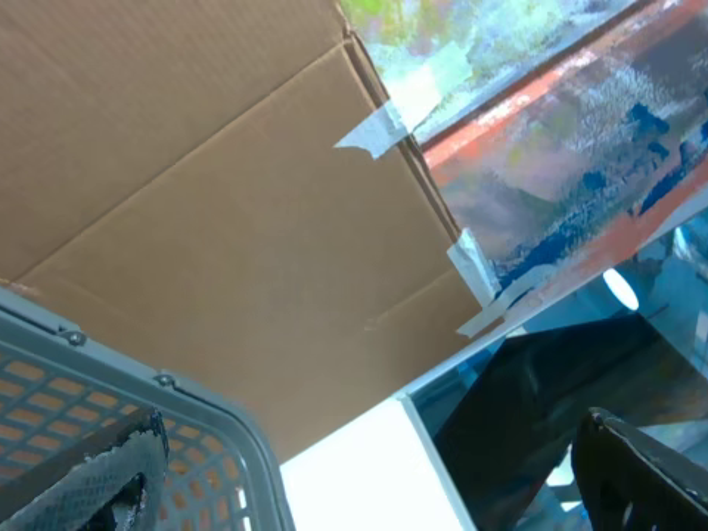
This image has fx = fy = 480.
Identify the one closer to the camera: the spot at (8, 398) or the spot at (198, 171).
The spot at (8, 398) is closer to the camera.
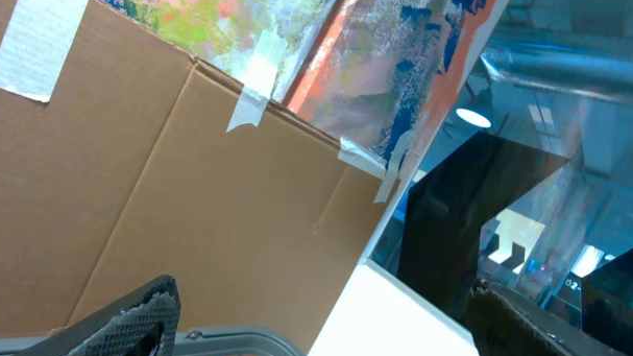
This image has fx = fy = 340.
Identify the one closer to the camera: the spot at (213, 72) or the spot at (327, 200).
The spot at (213, 72) is closer to the camera.
